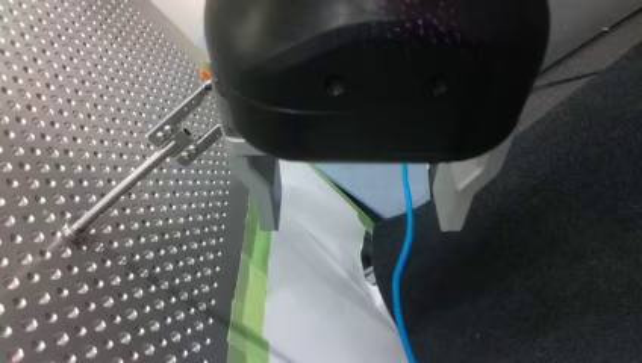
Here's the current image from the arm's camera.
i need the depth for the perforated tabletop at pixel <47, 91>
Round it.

0.39m

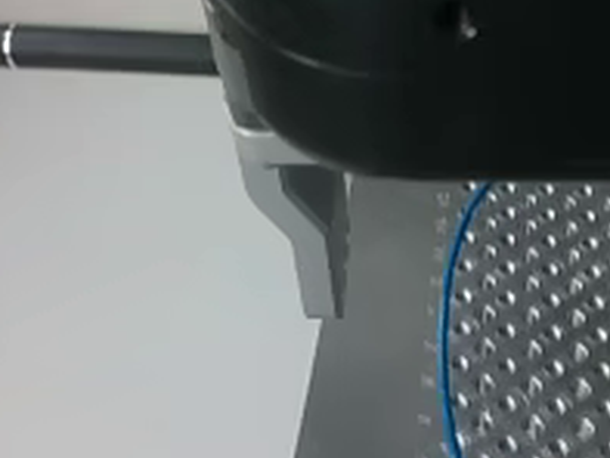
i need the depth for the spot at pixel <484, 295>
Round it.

0.42m

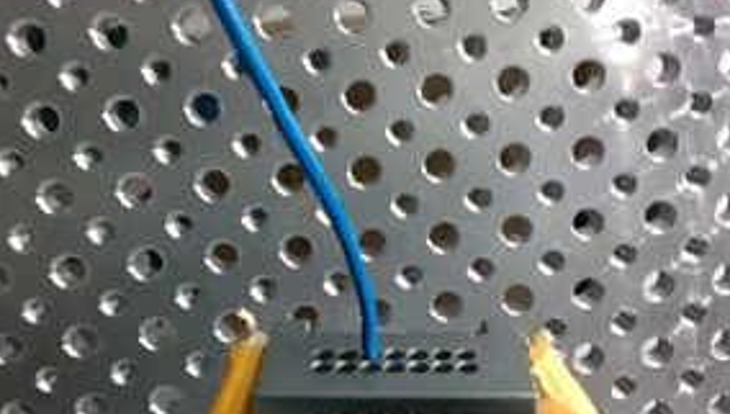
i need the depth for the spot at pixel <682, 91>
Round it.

0.21m

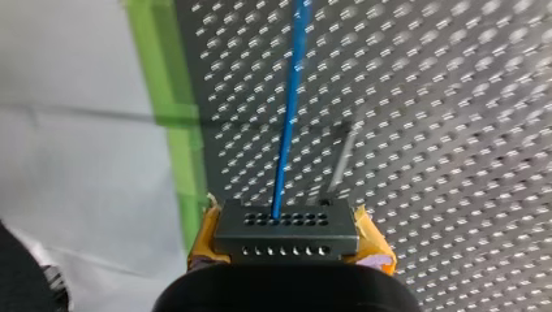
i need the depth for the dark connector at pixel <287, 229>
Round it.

0.11m

